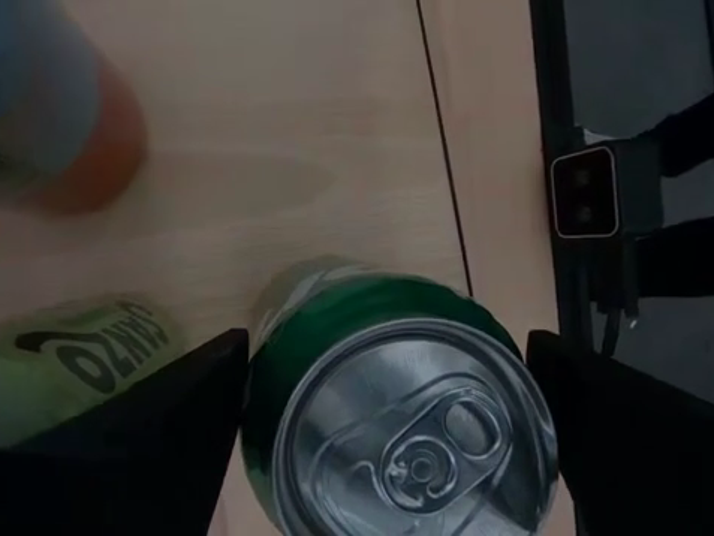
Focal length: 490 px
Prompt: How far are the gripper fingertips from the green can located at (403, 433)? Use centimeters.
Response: 2.3 cm

